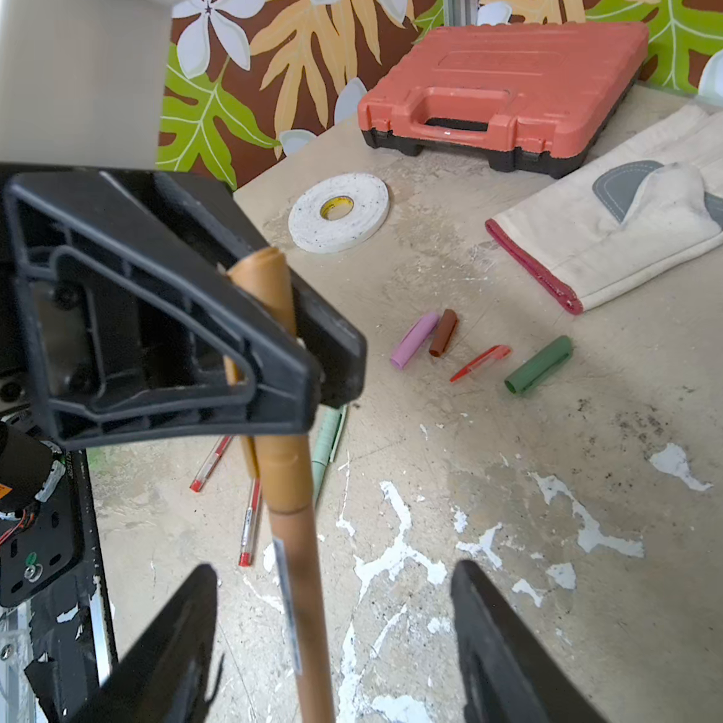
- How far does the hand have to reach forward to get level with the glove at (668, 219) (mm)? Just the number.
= 289
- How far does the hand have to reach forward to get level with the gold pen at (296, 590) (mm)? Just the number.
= 8
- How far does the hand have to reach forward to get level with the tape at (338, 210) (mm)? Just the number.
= 448
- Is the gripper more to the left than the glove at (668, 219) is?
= Yes.
